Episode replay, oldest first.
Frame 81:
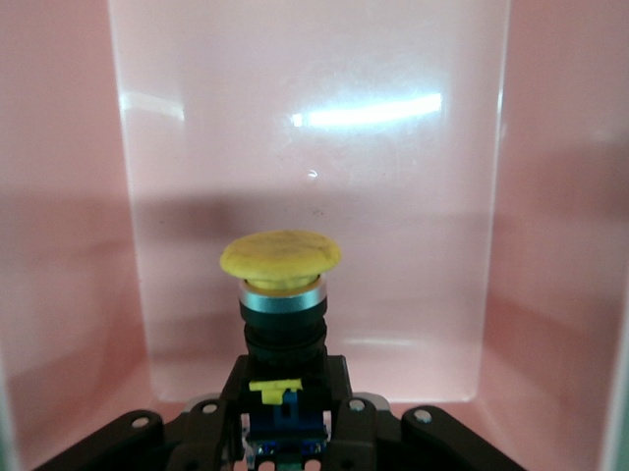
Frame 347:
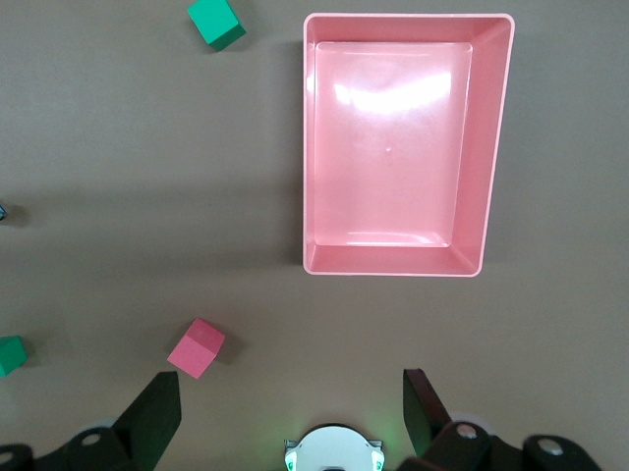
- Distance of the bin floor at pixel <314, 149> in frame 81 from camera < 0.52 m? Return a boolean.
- True
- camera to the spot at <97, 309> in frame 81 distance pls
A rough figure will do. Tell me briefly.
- About 0.20 m from the camera.
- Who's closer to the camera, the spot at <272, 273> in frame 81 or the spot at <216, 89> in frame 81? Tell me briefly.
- I'd say the spot at <272, 273> in frame 81.
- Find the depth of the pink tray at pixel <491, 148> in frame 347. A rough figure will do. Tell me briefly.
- Around 0.48 m.
